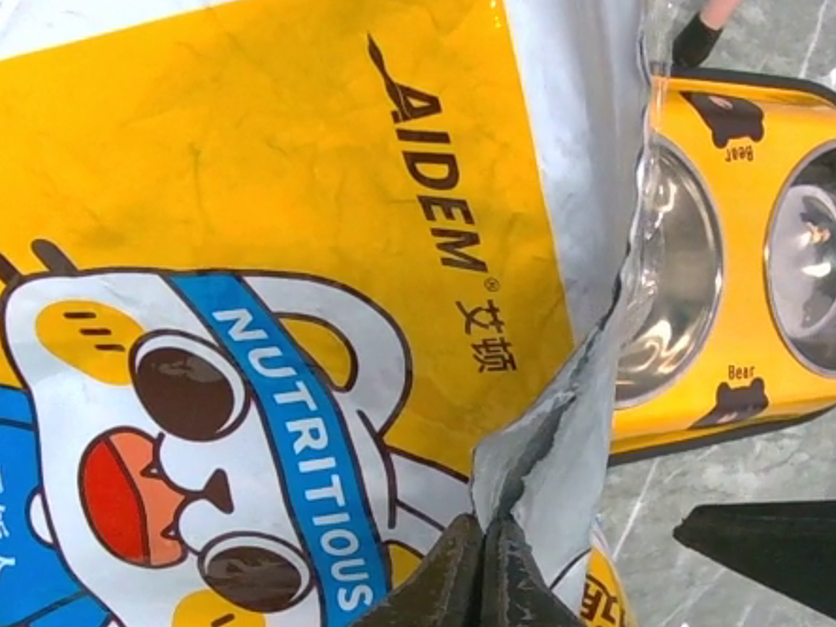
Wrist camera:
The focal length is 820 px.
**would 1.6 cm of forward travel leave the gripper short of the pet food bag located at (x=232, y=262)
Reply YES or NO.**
YES

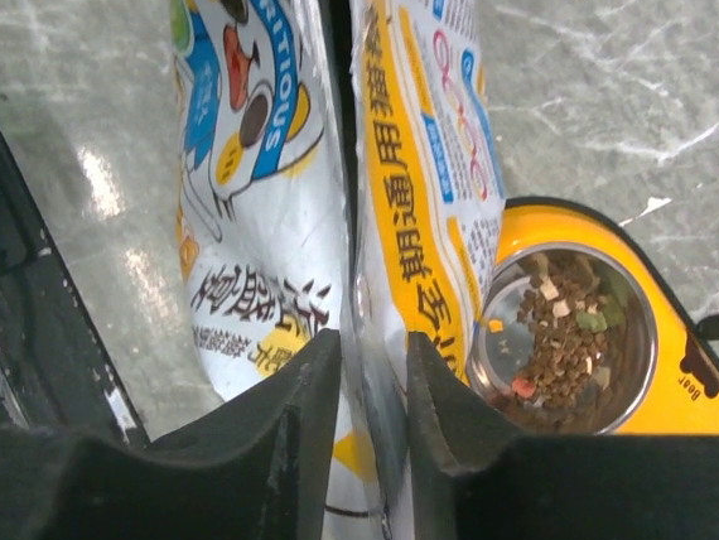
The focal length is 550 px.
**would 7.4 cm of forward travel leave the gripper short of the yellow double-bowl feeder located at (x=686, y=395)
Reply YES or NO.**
YES

